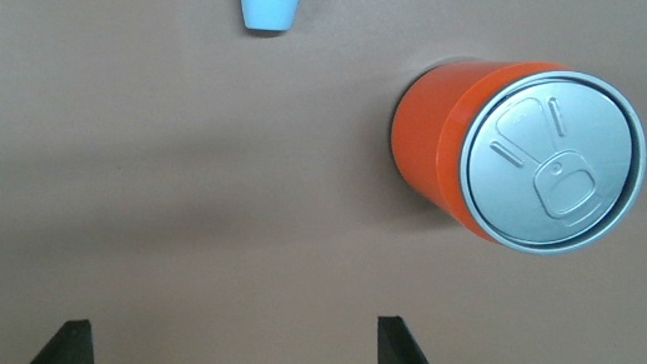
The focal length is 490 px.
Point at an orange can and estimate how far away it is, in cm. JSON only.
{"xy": [527, 149], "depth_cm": 42.2}
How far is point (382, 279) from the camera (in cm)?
66.2
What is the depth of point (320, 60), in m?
0.61
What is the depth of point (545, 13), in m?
0.60
